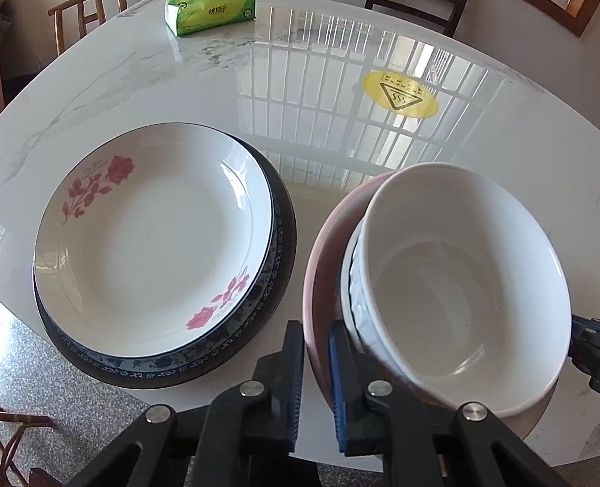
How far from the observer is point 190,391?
162mm

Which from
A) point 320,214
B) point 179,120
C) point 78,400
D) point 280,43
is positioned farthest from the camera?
point 78,400

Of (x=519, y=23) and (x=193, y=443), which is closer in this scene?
(x=193, y=443)

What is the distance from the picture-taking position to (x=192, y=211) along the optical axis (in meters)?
0.204

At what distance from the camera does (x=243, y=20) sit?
390 millimetres

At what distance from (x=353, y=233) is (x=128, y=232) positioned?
15.8 cm

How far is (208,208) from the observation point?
20.5 centimetres

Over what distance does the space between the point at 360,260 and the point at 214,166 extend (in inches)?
5.76

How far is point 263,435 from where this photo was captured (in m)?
0.065

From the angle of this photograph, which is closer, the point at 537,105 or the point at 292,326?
the point at 292,326

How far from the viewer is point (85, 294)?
16.3 centimetres

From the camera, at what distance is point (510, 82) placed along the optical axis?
1.375 feet

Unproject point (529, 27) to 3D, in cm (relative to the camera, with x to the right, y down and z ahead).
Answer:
(84.1, -82.0, 67.5)

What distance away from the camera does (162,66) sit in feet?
1.042

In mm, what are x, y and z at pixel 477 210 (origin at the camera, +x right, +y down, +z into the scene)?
(92, -18, 140)

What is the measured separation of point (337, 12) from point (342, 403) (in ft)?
1.993

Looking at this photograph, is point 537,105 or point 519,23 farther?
point 519,23

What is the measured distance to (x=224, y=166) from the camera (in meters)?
0.206

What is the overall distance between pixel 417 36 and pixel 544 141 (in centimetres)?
29.6

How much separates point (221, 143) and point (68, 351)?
174 mm

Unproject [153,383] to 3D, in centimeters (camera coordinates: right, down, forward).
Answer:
(-8.0, 7.5, 14.0)

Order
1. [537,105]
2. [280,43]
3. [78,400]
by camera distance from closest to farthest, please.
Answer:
[280,43], [537,105], [78,400]

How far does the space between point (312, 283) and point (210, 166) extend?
13.3 centimetres
